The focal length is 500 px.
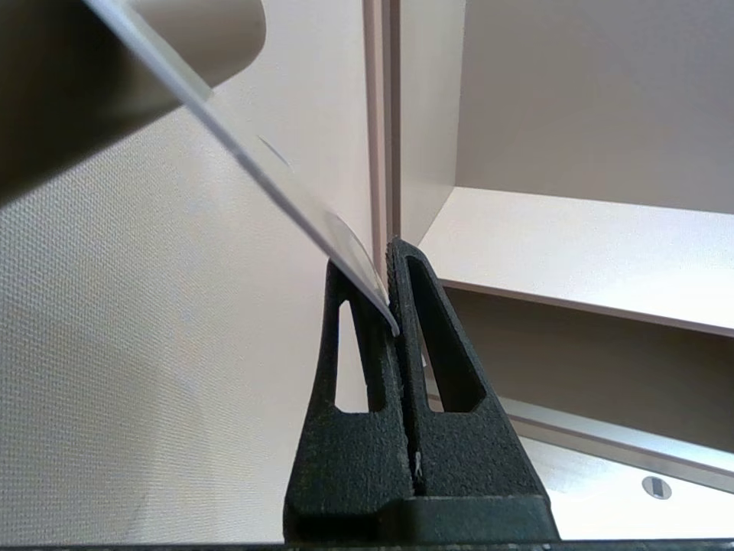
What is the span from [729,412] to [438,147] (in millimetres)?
815

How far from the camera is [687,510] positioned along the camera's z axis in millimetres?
973

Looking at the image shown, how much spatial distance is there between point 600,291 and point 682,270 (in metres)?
0.161

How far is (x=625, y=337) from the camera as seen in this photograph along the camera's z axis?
1258 mm

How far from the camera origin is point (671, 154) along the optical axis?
1.053 m

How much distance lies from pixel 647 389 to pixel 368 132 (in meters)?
0.842

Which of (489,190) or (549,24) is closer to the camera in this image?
(549,24)

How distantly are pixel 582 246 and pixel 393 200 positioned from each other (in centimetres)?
41.5

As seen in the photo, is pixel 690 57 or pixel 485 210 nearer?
pixel 690 57

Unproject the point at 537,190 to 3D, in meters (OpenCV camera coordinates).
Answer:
(0.395, -0.198, 1.193)

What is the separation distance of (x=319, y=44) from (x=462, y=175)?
728 mm

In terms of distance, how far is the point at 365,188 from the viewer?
861mm

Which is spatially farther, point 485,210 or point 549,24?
point 485,210

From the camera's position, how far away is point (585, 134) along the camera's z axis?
1.088m

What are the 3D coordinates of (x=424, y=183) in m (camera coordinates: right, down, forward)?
(0.122, -0.197, 1.086)

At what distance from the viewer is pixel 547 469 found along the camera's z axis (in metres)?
1.065

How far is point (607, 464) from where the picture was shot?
3.487ft

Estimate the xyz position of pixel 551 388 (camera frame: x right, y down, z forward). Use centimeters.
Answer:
(42.0, 25.9, 116.5)

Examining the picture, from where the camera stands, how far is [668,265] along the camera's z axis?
96.6 cm

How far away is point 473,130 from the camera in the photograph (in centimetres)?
116.4

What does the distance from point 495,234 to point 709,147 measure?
0.437 m
